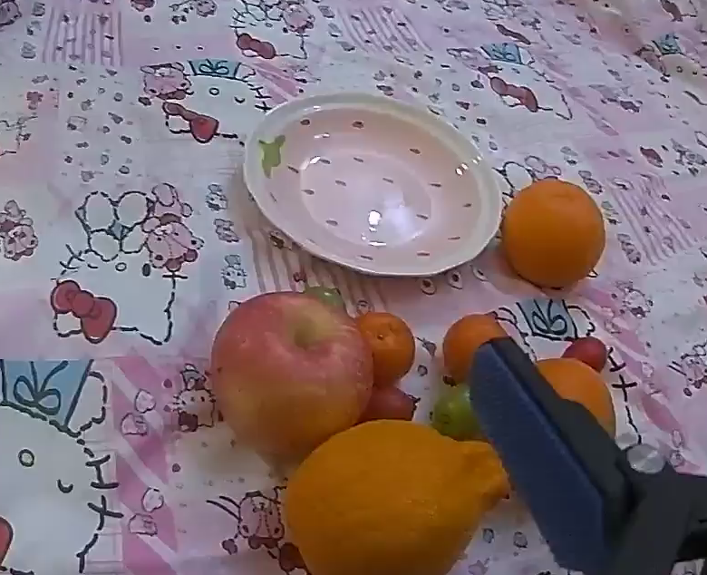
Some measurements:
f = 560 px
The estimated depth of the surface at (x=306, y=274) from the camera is 15 inches.
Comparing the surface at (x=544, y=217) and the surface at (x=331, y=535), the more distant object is the surface at (x=544, y=217).
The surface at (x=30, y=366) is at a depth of 11 inches.
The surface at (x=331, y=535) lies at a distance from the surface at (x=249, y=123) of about 14 inches.
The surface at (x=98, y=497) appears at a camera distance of 10 inches.
